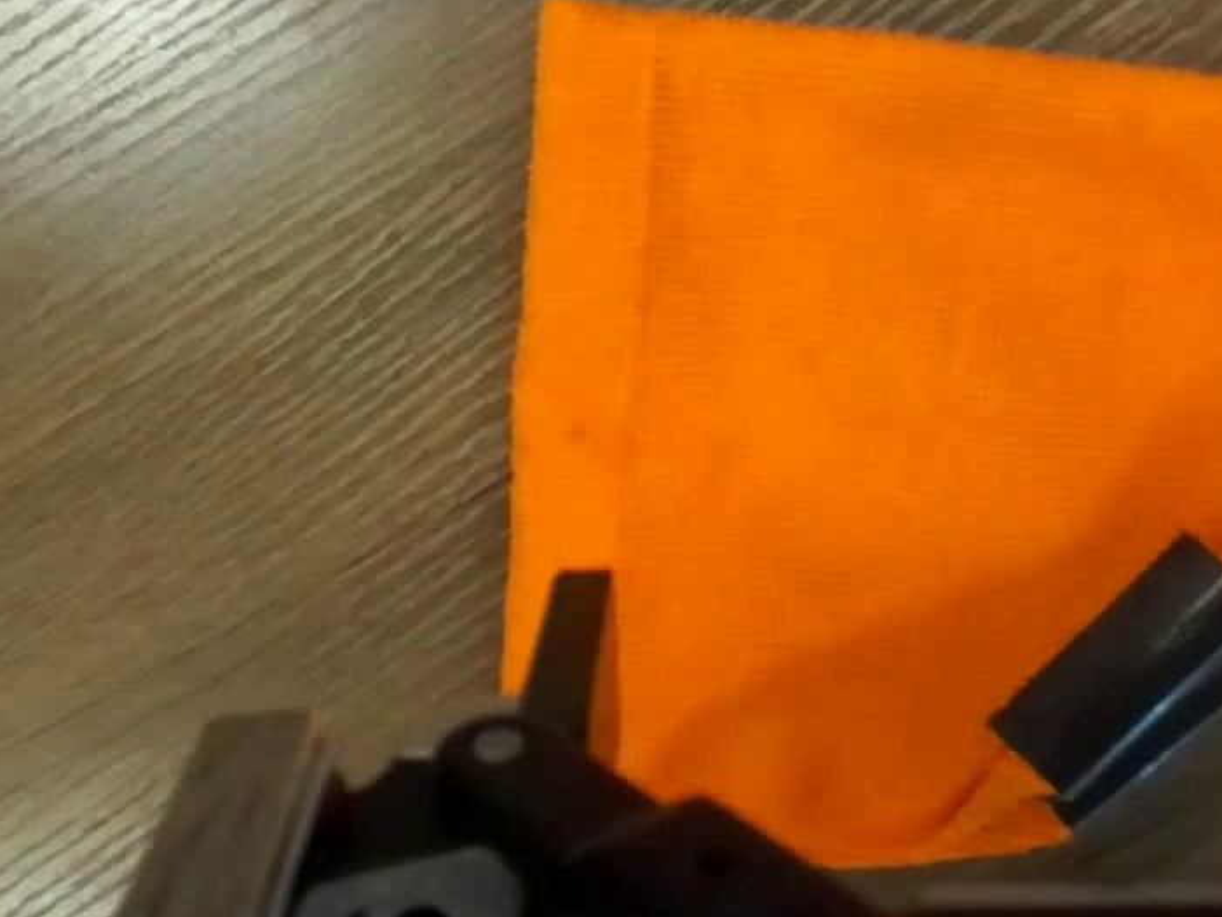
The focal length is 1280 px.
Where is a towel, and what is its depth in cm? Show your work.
Location: (950, 351)
Edges: (915, 863), (1007, 50)
Size in the image = √((1007 − 915)² + (863 − 50)²) = 818 px
Real size ≈ 15.2 cm
Distance = focal length × real size ÷ size in the image = 1280 × 15.2 ÷ 818 = 23.8 cm
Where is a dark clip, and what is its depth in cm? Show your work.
Location: (1137, 679)
Edges: (1090, 625), (1187, 739)
Size in the image = √((1187 − 1090)² + (739 − 625)²) = 150 px
Real size ≈ 2.8 cm
Distance = focal length × real size ÷ size in the image = 1280 × 2.8 ÷ 150 = 23.9 cm
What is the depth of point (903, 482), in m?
0.24
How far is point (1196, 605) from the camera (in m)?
0.23
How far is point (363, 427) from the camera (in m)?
0.24
